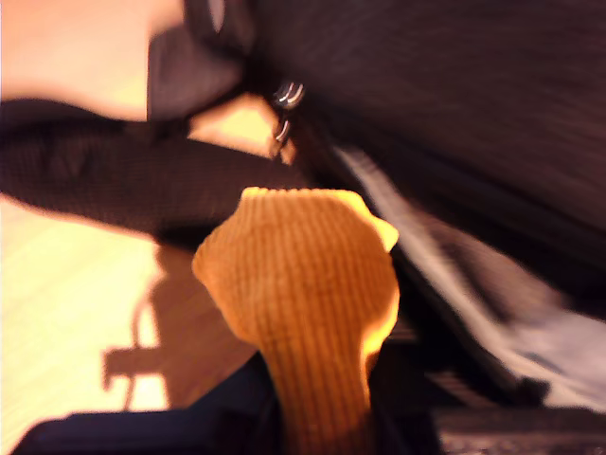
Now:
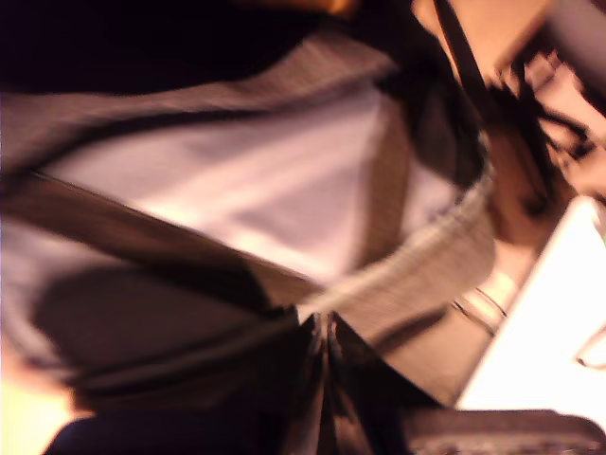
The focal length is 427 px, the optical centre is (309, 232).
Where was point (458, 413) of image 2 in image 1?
on the gripper
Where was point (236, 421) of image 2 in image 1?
on the gripper
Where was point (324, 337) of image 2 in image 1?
on the gripper
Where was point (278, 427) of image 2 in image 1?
on the gripper
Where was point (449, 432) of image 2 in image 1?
on the gripper
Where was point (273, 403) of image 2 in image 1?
on the gripper
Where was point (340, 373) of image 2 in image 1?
on the gripper
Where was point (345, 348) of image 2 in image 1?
on the gripper
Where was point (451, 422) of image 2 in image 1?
on the gripper
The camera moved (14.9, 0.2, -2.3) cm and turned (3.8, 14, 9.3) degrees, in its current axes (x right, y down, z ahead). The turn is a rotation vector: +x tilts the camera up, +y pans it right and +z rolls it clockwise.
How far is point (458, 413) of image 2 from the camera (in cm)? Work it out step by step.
Match in image 1: it moves with the camera, so can't triangulate
Depth by eye ≈ 5.7 cm
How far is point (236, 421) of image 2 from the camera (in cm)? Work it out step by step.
Match in image 1: it moves with the camera, so can't triangulate
Depth by eye ≈ 5.7 cm
